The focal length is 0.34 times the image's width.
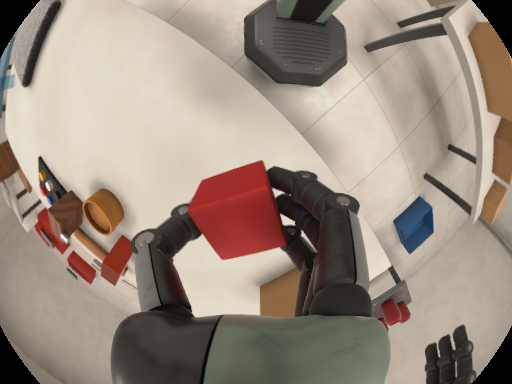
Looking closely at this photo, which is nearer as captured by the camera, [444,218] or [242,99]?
[242,99]

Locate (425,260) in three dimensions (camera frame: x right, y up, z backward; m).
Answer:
(3.100, -1.253, -1.919)

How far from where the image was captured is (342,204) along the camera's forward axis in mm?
73

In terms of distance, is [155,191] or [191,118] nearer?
[191,118]

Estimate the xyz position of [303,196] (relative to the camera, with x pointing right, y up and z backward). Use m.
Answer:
(0.026, -0.002, -0.094)

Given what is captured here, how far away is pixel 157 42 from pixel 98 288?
5185 millimetres

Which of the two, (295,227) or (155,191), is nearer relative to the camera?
(295,227)

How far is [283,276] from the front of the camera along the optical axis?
464 millimetres

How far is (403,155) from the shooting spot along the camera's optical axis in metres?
1.060

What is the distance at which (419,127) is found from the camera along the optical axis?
3.044 feet

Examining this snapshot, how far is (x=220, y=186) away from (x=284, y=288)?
0.433 metres

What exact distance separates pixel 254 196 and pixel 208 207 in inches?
1.05

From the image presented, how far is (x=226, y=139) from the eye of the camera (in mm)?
289

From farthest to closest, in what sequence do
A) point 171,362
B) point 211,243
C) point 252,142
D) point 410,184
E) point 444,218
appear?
point 444,218
point 410,184
point 252,142
point 211,243
point 171,362

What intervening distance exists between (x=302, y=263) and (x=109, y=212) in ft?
1.423

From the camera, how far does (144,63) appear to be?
0.210m

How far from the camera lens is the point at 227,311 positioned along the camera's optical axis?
0.629 m

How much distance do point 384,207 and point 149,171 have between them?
174.0cm

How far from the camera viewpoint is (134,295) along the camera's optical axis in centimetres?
233.0

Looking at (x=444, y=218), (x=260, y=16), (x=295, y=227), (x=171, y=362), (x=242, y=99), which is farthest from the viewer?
(x=444, y=218)

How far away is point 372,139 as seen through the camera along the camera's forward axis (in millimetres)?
1020

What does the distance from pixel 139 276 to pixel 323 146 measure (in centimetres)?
117.0

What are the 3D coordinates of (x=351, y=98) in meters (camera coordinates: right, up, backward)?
(0.617, 0.604, -0.895)
